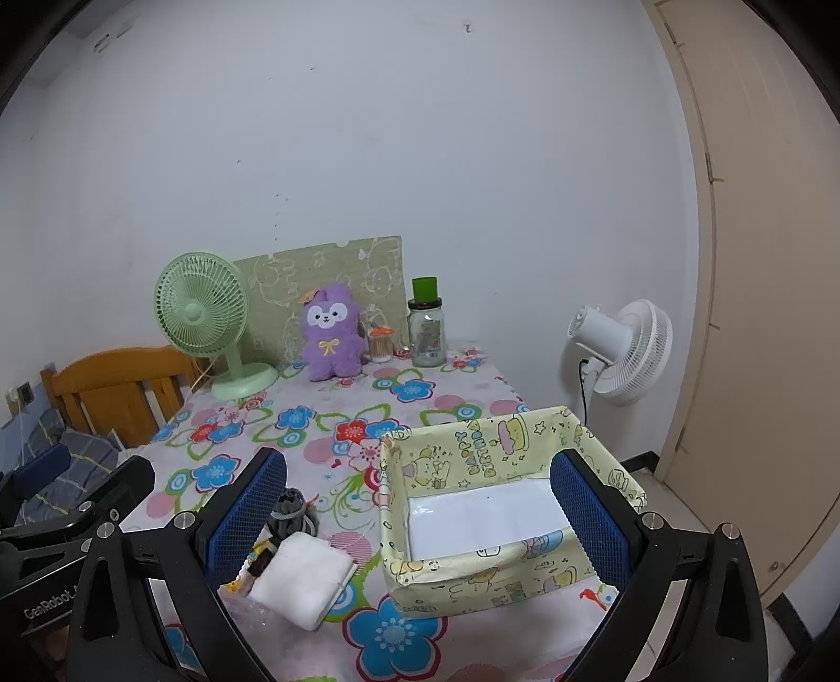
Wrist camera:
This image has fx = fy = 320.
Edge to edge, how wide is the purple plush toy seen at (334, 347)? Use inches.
Close to 4.8 inches.

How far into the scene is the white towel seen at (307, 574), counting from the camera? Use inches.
The depth is 9.0 inches.

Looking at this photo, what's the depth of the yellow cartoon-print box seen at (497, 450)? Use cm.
Depth: 31.8 centimetres.

